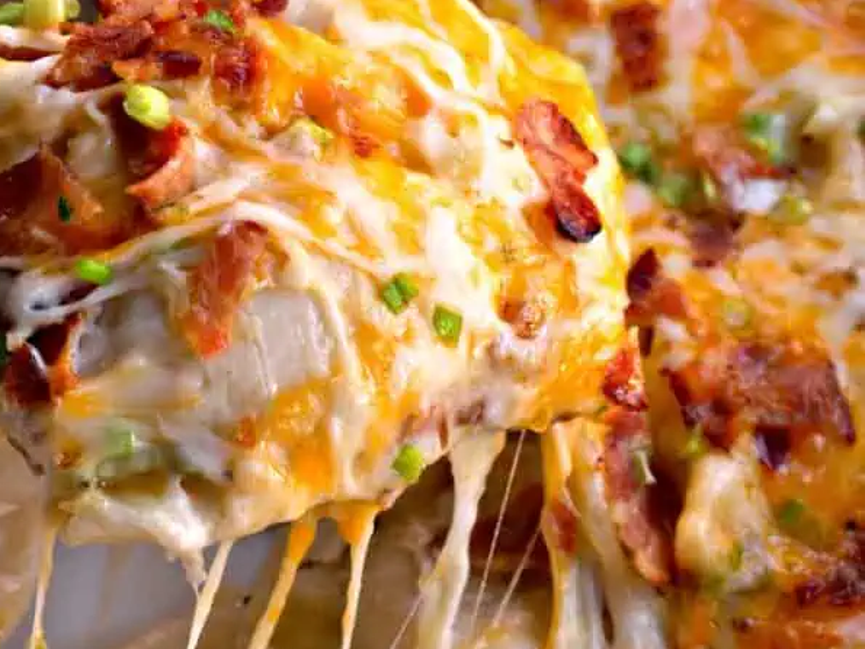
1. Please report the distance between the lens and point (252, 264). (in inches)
The depth is 13.4 in.
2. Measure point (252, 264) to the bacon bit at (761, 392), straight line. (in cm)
approx 8.9 cm
